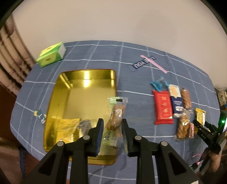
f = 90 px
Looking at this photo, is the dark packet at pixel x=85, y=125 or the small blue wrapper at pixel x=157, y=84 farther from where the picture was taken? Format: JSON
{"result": "small blue wrapper"}
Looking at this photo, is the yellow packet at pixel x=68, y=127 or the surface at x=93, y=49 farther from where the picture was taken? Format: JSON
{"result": "surface at x=93, y=49"}
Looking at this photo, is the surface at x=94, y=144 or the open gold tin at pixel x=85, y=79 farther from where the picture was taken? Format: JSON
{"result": "open gold tin at pixel x=85, y=79"}
